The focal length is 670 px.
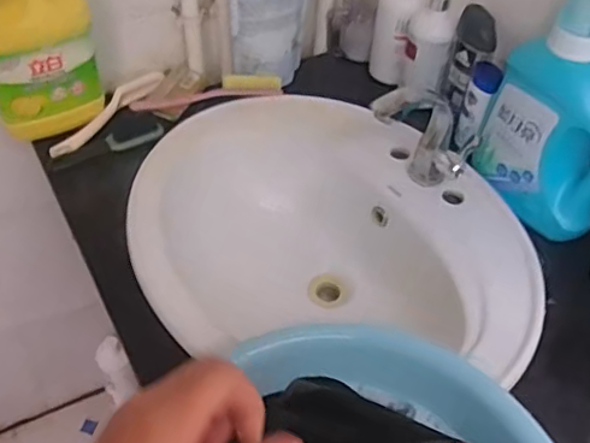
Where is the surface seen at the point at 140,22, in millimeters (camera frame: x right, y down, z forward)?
(-221, -285, 947)

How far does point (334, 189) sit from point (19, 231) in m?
0.548

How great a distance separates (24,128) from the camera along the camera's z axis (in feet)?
2.935

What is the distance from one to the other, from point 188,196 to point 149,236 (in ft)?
0.301

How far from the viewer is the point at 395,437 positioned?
1.131ft

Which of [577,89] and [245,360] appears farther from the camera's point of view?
[577,89]

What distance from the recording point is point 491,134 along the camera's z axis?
33.86 inches

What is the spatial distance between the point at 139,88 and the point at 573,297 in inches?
25.48

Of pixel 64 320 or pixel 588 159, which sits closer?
pixel 588 159

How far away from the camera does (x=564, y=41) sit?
0.734 m

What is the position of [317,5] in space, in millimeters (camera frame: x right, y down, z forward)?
(35, -342, 1064)

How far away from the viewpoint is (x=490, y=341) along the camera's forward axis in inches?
28.24

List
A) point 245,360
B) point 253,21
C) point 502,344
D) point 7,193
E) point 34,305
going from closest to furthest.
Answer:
point 245,360 → point 502,344 → point 253,21 → point 7,193 → point 34,305

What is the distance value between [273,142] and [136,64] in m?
0.241

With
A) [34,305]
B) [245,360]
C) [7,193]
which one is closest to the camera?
[245,360]

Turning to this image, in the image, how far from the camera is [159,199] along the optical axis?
86.0 cm

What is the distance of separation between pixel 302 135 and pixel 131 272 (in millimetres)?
324

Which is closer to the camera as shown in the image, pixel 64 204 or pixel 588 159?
pixel 588 159

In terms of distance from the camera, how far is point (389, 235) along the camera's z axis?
886 millimetres

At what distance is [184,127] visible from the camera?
0.937 meters

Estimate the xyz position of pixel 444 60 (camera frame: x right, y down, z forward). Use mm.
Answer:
(207, -223, 943)

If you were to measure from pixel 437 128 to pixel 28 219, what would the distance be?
2.226ft

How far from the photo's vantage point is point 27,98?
2.826ft
